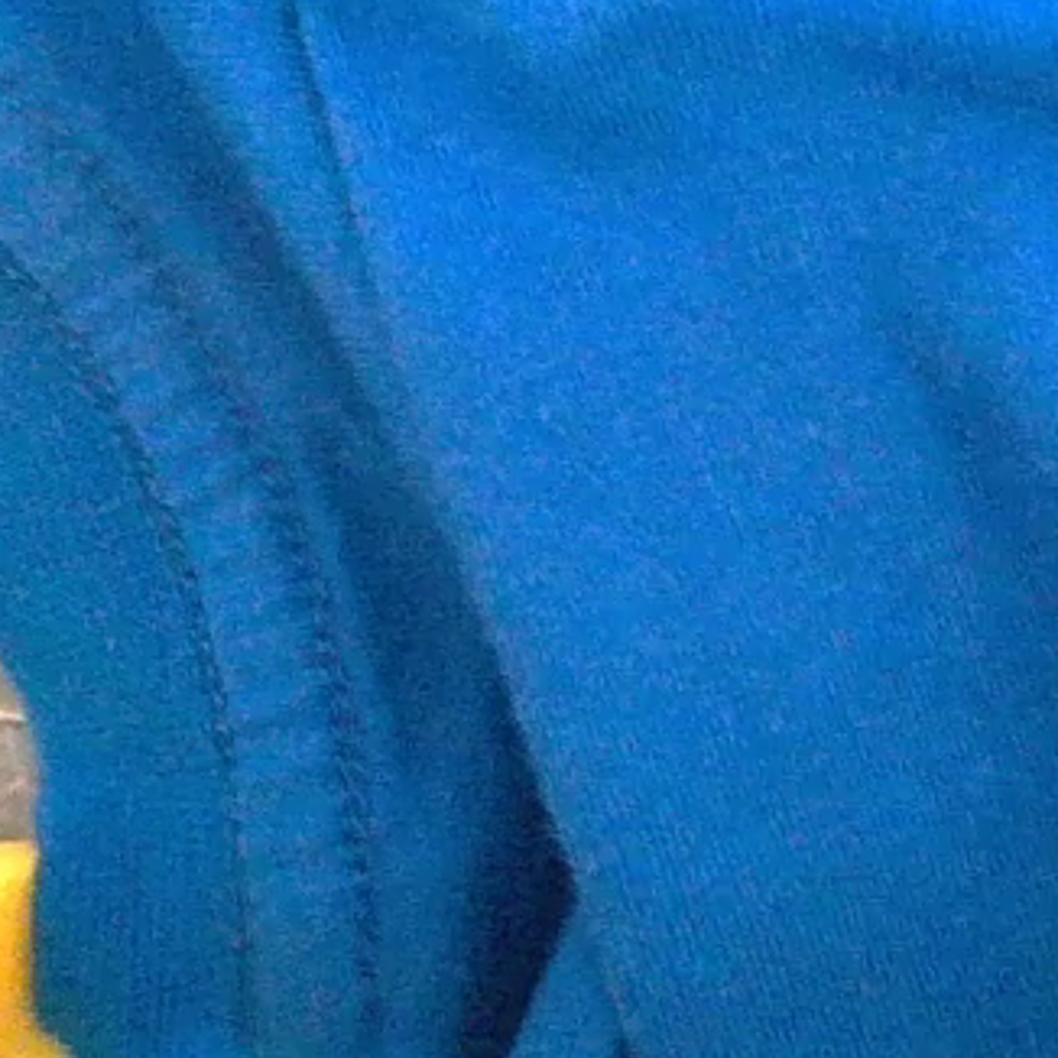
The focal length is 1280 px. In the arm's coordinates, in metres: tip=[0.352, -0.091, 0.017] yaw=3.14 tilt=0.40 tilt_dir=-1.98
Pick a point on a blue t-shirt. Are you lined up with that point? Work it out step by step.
Blue t-shirt: pixel (728, 313)
Where the gripper would land: (704, 871)
Error right in the image ≈ 0.002 m
Error up in the image ≈ 0.041 m
Image right, in the arm's axes = (cos(yaw), sin(yaw)) = (cos(3.14), sin(3.14)) = (-1.000, 0.002)
Image up, in the arm's axes = (-sin(yaw), cos(yaw)) = (-0.002, -1.000)
Move = error right × image right + error up × image up = 0.002 × (-1.000, 0.002) + 0.041 × (-0.002, -1.000) = (-0.002, -0.041) m
Goal = tip + move = (0.352, -0.091) + (-0.002, -0.041) = (0.350, -0.132) m
Distance to move = √((-0.002)² + (-0.041)²) = 0.041 m
Lined up (within 0.02 m)? 0.041 ≥ 0.02, so no
